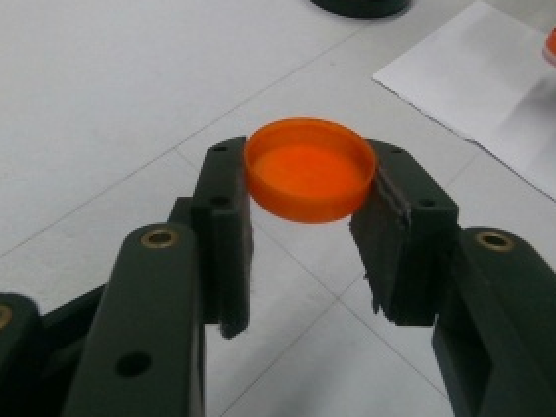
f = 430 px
| the spot at pixel (364, 199) ↔ the orange cap at (310, 169) distance | 15 millimetres |
| camera range to the spot at pixel (263, 364) | 137 millimetres |
| farther from camera (the spot at pixel (439, 203) vs the spot at pixel (465, 159)) | the spot at pixel (465, 159) |
